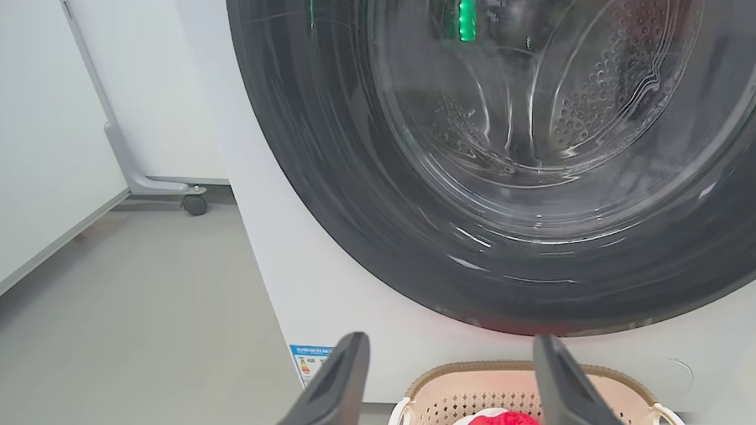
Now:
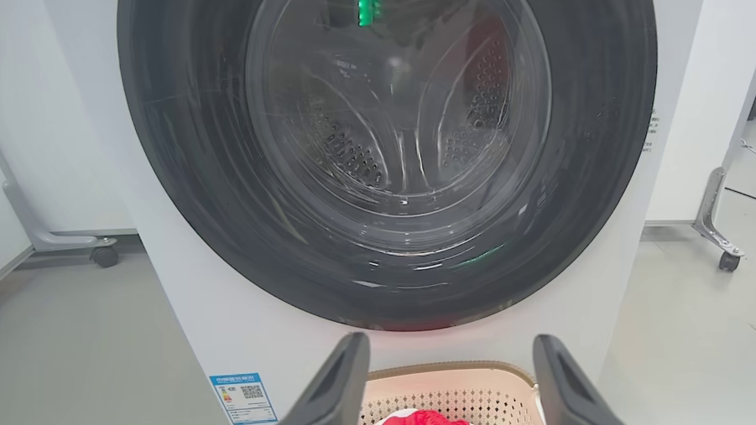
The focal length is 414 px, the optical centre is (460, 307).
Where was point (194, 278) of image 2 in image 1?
[282, 237]
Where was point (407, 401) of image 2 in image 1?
[496, 399]
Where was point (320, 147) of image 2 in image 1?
[438, 94]
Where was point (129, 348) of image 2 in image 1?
[210, 299]
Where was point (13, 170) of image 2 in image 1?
[113, 111]
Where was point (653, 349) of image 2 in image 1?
out of view
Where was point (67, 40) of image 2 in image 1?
out of view
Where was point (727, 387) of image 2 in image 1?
out of view
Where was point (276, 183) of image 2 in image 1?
[384, 134]
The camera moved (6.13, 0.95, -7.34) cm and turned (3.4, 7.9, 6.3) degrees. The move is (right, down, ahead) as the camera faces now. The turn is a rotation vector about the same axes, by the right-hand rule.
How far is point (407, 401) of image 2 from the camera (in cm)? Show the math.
In image 1: (496, 399)
Lens distortion: small
With the camera's turn undone = (496, 399) rotated by (-3.4, -7.9, -6.3) degrees = (450, 423)
Shift in x = 450 - 407 = 43 px
Pixels from centre = 450 - 460 = -10 px
Depth = (focal length * move right - pixels from centre * move ahead) / shift = (414 * 6.13 - (-10) * (-7.34)) / 43 = (2537.82 - 73.4) / 43 = 2464.42 / 43 = 57.3 cm
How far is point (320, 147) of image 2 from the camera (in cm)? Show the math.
In image 1: (438, 94)
Lens distortion: small
With the camera's turn undone = (438, 94) rotated by (-3.4, -7.9, -6.3) degrees = (360, 127)
Shift in x = 360 - 320 = 40 px
Pixels from centre = 360 - 460 = -100 px
Depth = (focal length * move right - pixels from centre * move ahead) / shift = (414 * 6.13 - (-100) * (-7.34)) / 40 = (2537.82 - 734) / 40 = 1803.82 / 40 = 45.1 cm
